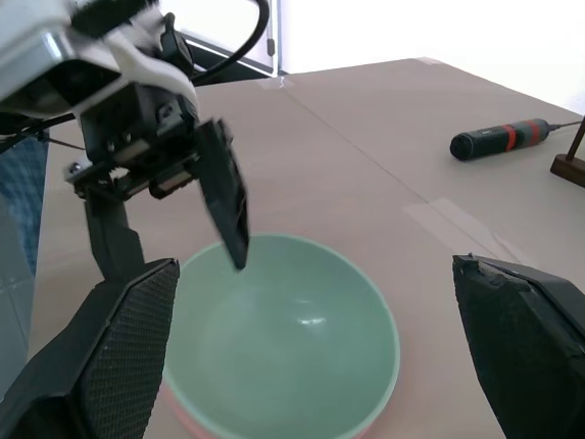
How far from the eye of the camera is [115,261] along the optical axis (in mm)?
208

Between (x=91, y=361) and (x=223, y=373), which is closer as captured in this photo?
(x=91, y=361)

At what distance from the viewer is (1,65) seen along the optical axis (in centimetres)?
13.0

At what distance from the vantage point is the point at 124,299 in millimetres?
71

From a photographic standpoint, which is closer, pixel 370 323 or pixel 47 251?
pixel 370 323

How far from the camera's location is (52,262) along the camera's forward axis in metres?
0.346

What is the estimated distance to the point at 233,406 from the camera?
0.781 feet

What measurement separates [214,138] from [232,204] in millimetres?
39

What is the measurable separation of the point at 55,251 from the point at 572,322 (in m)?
0.390

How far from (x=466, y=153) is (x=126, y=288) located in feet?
1.686

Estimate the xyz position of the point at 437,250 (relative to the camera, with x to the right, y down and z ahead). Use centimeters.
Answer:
(13.6, 2.9, 38.1)

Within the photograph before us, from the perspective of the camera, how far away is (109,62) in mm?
154

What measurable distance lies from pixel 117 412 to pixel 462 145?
0.524 meters

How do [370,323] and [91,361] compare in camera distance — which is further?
[370,323]

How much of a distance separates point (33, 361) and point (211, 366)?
0.210m

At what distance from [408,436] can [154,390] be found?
0.194m

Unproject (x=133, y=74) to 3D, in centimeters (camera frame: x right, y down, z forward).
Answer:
(-7.1, -6.5, 17.8)

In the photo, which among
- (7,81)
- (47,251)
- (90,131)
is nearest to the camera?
(7,81)

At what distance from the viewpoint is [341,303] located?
28.2cm

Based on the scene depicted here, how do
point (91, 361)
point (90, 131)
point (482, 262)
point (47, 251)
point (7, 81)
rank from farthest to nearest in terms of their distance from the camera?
point (47, 251), point (90, 131), point (7, 81), point (482, 262), point (91, 361)

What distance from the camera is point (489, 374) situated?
3.27 inches

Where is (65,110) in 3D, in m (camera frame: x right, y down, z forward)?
(-0.095, -0.046, 0.165)

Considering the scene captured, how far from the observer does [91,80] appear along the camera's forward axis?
0.497ft
